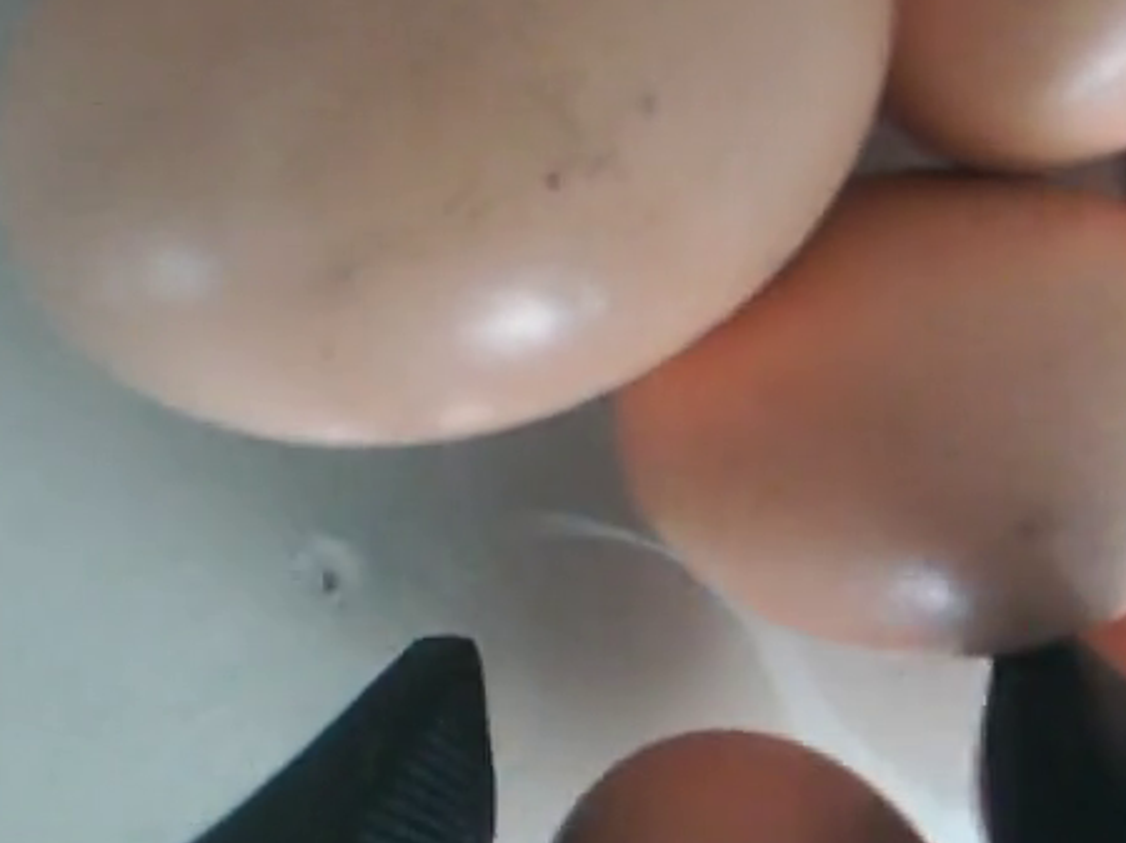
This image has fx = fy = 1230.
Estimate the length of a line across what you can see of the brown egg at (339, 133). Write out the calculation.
True span ≈ 5.0 cm
Edge pixels: (1, 133), (862, 133)
Apparent span = 862 - 1 = 861 px
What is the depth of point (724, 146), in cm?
6.9
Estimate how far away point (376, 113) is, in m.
0.063
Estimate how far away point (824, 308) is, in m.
0.093
